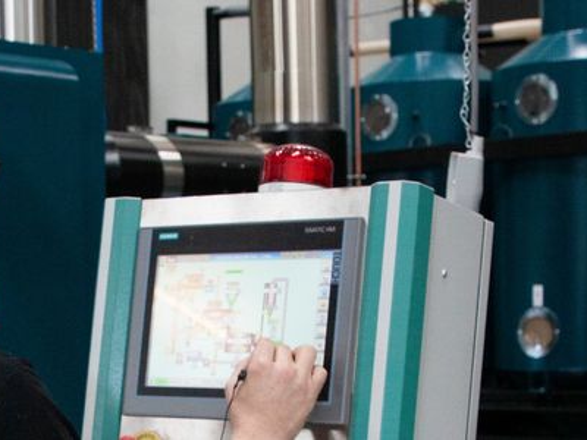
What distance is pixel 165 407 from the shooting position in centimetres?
150

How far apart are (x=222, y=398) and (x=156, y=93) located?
152 inches

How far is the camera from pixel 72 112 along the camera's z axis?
6.60ft

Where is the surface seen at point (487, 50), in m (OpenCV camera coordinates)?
(0.75, -0.65, 5.16)

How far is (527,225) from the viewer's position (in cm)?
404

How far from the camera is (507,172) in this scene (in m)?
4.10

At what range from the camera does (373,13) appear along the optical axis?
18.5 feet

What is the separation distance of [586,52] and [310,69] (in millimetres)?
1242

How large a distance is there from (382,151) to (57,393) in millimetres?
2471

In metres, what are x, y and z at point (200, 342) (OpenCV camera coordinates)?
(-0.10, 0.14, 1.49)

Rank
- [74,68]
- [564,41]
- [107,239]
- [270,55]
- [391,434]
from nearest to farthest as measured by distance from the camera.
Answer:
1. [391,434]
2. [107,239]
3. [74,68]
4. [270,55]
5. [564,41]

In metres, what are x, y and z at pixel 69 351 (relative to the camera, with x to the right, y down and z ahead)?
(-0.34, 0.20, 2.00)

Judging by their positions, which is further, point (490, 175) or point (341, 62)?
point (490, 175)

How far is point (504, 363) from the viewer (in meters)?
4.08

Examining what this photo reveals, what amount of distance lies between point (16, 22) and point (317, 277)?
989mm

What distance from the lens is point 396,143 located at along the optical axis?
436 centimetres

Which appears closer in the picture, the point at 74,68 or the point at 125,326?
the point at 125,326

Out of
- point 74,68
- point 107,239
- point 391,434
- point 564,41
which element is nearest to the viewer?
point 391,434

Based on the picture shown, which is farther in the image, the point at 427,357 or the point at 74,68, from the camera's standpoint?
the point at 74,68

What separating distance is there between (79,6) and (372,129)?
217 centimetres

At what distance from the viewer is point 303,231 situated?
1448 mm

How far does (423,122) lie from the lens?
4.30 meters

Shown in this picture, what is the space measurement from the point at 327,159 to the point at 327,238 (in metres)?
0.13
